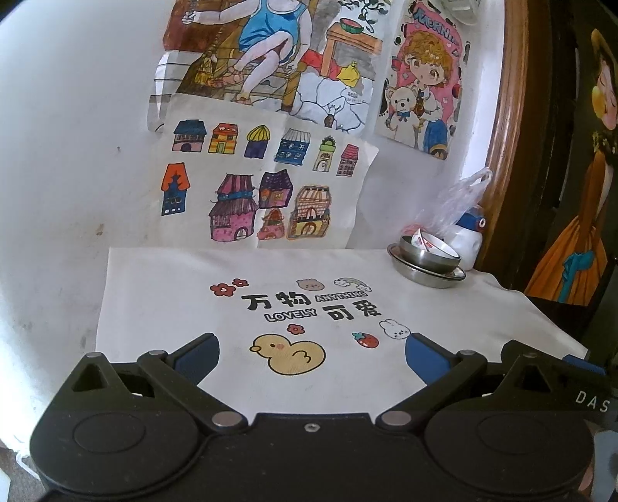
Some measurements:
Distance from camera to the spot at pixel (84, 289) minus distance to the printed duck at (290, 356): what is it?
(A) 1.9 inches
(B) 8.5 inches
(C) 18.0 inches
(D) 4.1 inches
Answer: D
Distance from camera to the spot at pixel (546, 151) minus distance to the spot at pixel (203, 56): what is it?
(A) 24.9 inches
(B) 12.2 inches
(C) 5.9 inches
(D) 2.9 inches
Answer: B
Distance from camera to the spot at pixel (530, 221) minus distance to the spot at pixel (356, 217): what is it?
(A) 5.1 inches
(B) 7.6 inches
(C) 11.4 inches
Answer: A
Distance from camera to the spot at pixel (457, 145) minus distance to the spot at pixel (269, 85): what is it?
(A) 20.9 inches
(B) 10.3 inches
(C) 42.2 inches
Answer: B
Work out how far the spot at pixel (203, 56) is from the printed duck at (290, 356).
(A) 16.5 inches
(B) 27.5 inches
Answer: A
